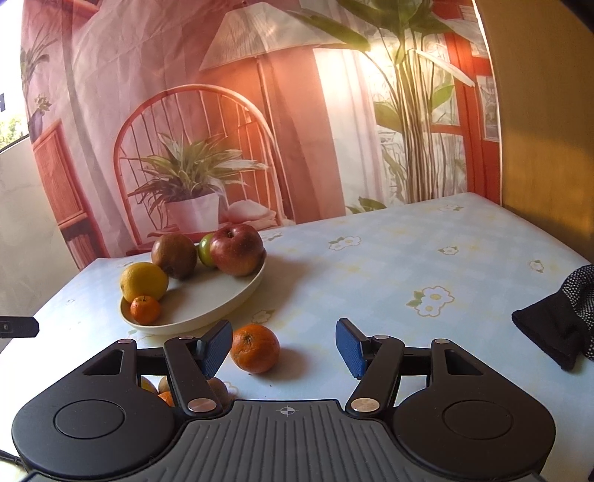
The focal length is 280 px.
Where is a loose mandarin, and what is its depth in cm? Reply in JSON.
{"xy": [255, 347], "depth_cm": 19.7}
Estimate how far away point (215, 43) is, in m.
0.424
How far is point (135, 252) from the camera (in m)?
0.699
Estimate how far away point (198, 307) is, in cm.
31.1
